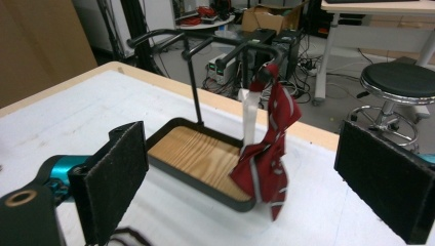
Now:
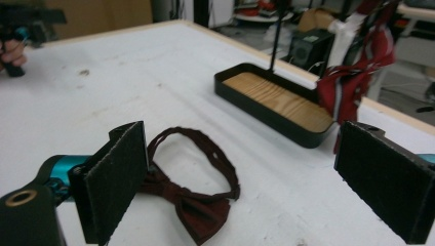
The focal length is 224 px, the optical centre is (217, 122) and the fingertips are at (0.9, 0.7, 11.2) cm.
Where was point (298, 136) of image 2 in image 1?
[231, 202]
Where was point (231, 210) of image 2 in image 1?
out of view
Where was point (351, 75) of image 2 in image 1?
[263, 151]
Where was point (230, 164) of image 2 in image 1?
out of view
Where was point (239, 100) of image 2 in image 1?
[170, 170]
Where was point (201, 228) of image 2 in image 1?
out of view
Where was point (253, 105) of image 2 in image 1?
[184, 176]
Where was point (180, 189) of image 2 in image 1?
out of view
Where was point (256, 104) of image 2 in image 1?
[186, 175]
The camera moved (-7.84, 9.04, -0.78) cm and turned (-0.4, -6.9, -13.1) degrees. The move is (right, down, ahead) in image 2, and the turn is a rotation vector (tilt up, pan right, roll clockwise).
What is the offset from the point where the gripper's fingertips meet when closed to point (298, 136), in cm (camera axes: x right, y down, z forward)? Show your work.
In image 1: (231, 202)
Lens distortion: small
Without the rotation = (231, 202) rotated by (0.4, 6.9, 13.1) degrees = (239, 205)
Parallax in y = 205 − 136 = 69 px
Pixels from centre = 205 − 122 = 83 px
Depth = (focal length × move down − pixels from centre × move ahead) ÷ parallax = (224 × 9.04 − 83 × (-0.78)) ÷ 69 = (2024.96 − (-64.74)) ÷ 69 = 2089.7 ÷ 69 = 30.3 cm
Right of the camera = (x − centre x) × depth ÷ focal length = (298 − 217) × 30.3 ÷ 224 = 11.0 cm
Down from the camera = (y − centre y) × depth ÷ focal length = (136 − 122) × 30.3 ÷ 224 = 1.9 cm
From the fingertips = (right, down, depth) − fingertips = (11.0, 1.9, 30.3) − (0.9, 0.7, 11.2) = (10.1, 1.2, 19.1) cm
Between the fingers? no
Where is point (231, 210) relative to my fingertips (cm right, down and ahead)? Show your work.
In image 1: out of view, so can't triangulate
Depth by eye ≈ 22.3 cm
Right of the camera = (x − centre x) × depth ÷ focal length = (231 − 217) × 22.3 ÷ 224 = 1.4 cm
Down from the camera = (y − centre y) × depth ÷ focal length = (210 − 122) × 22.3 ÷ 224 = 8.8 cm
From the fingertips = (right, down, depth) − fingertips = (1.4, 8.8, 22.3) − (0.9, 0.7, 11.2) = (0.5, 8.1, 11.1) cm
Between the fingers? no
